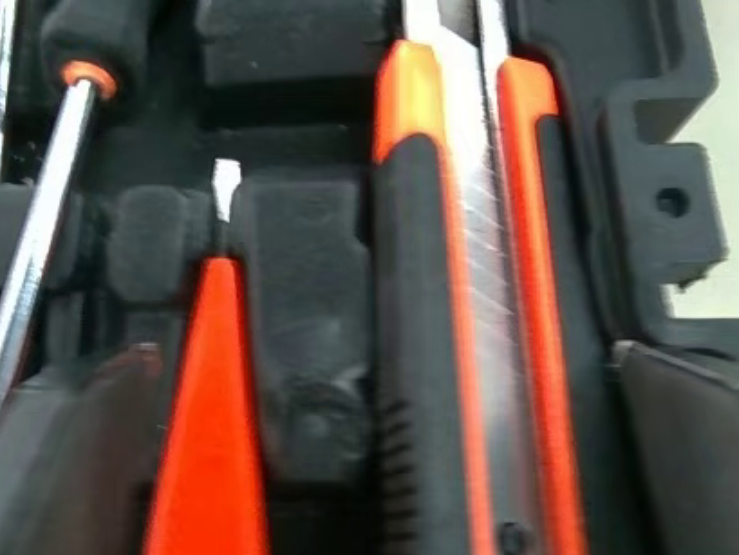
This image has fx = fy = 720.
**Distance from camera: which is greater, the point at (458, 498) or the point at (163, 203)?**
the point at (163, 203)

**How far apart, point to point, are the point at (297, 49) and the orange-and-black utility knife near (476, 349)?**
~6.2 centimetres

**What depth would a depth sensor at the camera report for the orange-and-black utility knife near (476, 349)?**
~10.7 centimetres

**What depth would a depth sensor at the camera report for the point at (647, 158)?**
~11.0 centimetres

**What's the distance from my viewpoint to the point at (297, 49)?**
~12.7 centimetres

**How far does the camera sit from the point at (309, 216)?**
~11.4 centimetres

